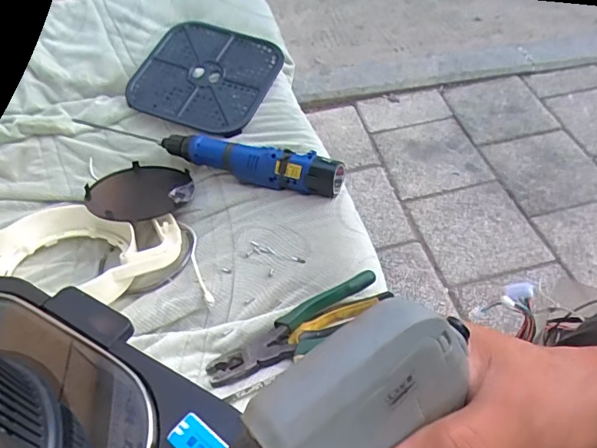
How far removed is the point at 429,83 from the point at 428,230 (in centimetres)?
42.7

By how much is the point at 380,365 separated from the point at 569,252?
1.005 metres

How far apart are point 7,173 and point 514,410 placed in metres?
0.722

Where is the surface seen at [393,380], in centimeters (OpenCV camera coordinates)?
(3.5, 5.7, 17.4)

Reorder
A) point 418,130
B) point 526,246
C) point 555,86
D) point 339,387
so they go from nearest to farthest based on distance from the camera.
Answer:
point 339,387, point 526,246, point 418,130, point 555,86

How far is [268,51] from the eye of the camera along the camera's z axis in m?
0.768

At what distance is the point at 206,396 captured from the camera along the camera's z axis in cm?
30.5

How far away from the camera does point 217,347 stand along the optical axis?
509mm

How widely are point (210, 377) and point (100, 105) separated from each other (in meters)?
0.485

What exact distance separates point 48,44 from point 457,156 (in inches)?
35.17

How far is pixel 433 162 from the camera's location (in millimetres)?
1149

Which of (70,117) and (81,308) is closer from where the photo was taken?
(81,308)

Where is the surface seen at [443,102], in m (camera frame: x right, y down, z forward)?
(0.372, -0.311, 1.221)

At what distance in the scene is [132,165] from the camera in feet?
2.269

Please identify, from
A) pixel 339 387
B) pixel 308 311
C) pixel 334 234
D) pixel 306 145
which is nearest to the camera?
pixel 339 387

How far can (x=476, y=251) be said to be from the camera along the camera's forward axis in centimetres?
102.3

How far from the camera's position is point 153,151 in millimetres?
691

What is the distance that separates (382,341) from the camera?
0.565 ft

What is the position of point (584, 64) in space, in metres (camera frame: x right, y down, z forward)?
(0.881, -0.493, 1.471)

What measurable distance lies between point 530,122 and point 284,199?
886 millimetres

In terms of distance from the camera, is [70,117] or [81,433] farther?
[70,117]

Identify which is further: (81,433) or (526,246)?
(526,246)

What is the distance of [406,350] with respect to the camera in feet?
0.576
